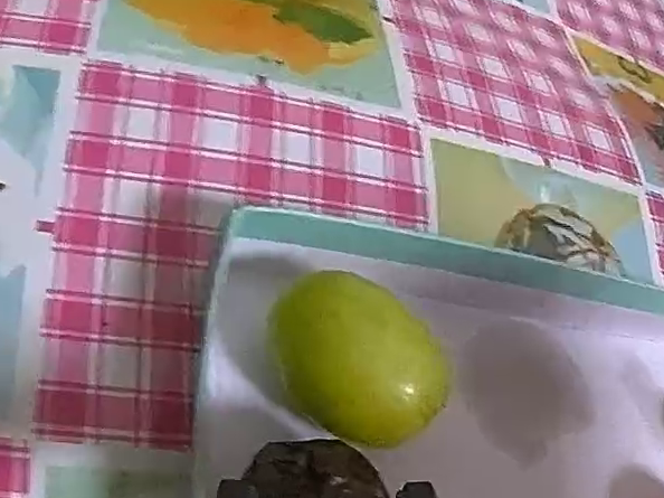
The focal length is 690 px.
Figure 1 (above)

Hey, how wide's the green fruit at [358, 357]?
2.0 inches
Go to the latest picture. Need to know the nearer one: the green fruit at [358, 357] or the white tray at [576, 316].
the green fruit
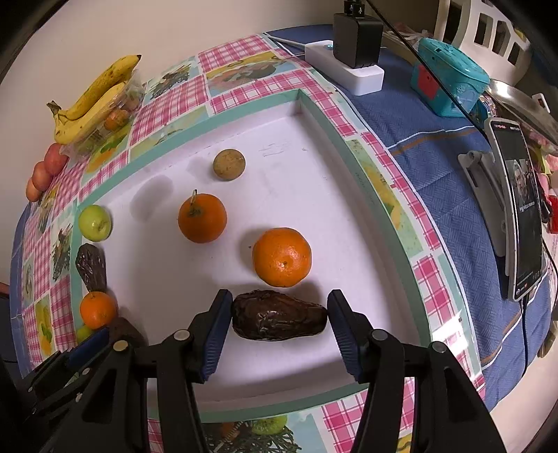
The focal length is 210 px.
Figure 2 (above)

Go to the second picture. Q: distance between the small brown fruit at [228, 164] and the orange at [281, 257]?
3.4 inches
